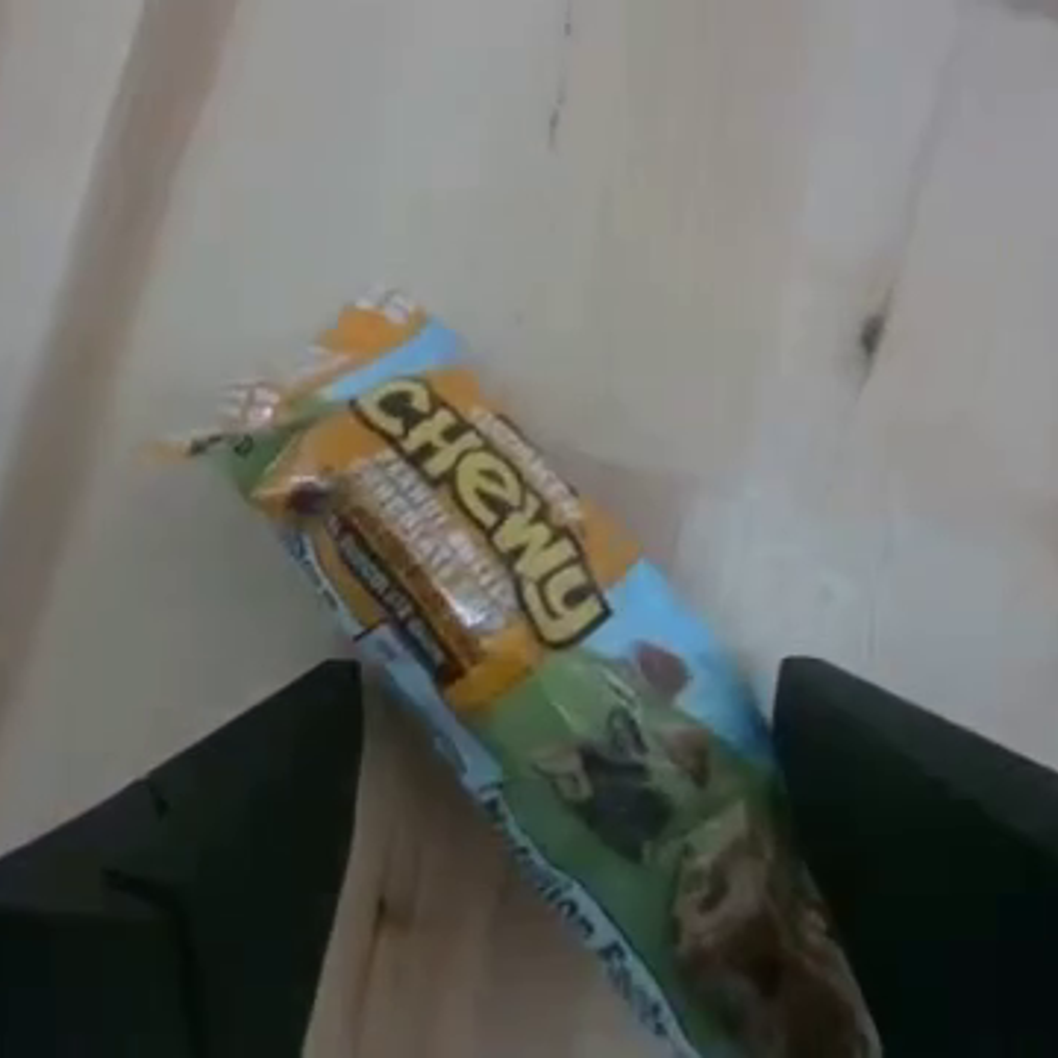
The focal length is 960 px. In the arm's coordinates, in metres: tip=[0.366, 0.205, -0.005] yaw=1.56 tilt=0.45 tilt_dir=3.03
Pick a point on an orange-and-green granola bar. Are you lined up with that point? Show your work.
Orange-and-green granola bar: pixel (465, 574)
Where the gripper would land: (573, 698)
Error right in the picture ~ -0.012 m
Error up in the picture ~ 0.013 m
Picture right, in the arm's axes = (cos(yaw), sin(yaw)) = (cos(1.56), sin(1.56)) = (0.011, 1.000)
Picture up, in the arm's axes = (-sin(yaw), cos(yaw)) = (-1.000, 0.011)
Move = error right * picture right + error up * picture up = -0.012 * (0.011, 1.000) + 0.013 * (-1.000, 0.011) = (-0.013, -0.012) m
Goal = tip + move = (0.366, 0.205) + (-0.013, -0.012) = (0.353, 0.193) m
Distance to move = sqrt((-0.013)**2 + (-0.012)**2) = 0.018 m
Lined up (within 0.02 m)? 0.018 < 0.02, so yes
